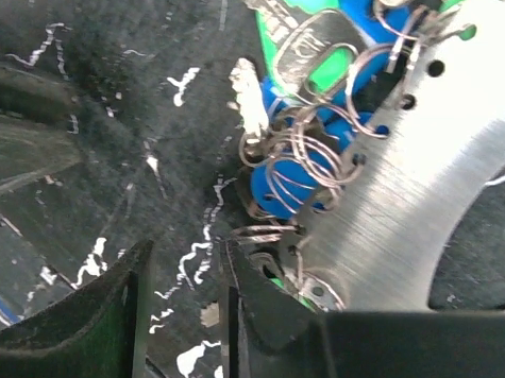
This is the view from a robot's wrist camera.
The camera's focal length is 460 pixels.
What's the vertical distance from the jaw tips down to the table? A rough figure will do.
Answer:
3 cm
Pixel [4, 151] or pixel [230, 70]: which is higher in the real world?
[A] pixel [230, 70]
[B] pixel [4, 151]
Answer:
B
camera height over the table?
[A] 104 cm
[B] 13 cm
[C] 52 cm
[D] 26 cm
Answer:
B
